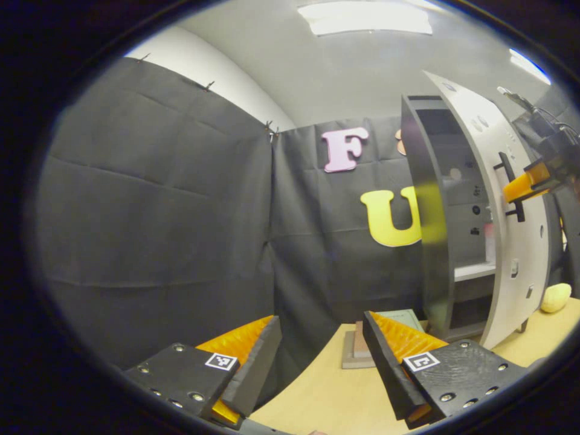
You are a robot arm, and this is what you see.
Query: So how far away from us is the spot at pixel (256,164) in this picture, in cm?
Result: About 116.2 centimeters from the camera.
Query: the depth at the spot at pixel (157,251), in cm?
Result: I'd estimate 56.2 centimeters.
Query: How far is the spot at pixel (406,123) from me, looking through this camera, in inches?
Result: 19.9 inches.
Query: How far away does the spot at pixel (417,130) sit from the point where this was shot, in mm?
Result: Roughly 415 millimeters from the viewpoint.
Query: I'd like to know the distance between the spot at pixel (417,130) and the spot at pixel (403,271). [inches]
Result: Around 27.0 inches, point to point.
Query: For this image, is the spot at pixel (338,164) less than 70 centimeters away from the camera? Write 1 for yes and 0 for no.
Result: 0
